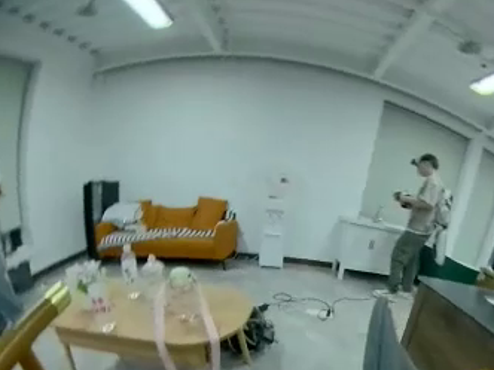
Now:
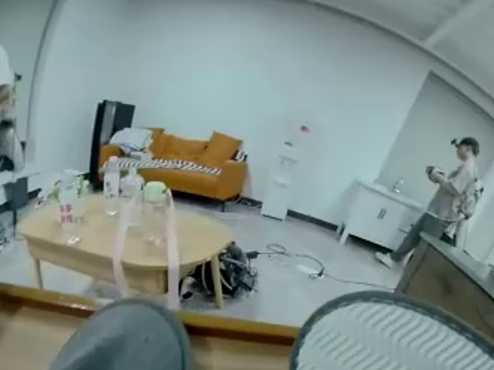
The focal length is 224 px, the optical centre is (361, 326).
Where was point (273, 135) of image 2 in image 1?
[256, 191]
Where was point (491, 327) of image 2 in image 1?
[493, 352]
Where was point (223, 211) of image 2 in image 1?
[225, 269]
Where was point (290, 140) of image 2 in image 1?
[273, 193]
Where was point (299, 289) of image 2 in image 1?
[314, 331]
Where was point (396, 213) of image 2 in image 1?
[383, 240]
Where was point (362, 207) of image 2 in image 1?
[351, 242]
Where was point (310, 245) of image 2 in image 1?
[312, 287]
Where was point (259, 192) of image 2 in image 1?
[253, 245]
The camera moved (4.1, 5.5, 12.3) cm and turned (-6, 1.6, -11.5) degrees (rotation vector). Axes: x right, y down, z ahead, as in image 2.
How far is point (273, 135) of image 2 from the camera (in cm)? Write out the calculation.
Same point in image 1: (256, 191)
Lens distortion: too large to triangulate
Depth ≈ 203.0 cm
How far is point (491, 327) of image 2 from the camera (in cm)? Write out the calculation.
Same point in image 1: (493, 352)
Lens distortion: too large to triangulate
Depth ≈ 34.7 cm
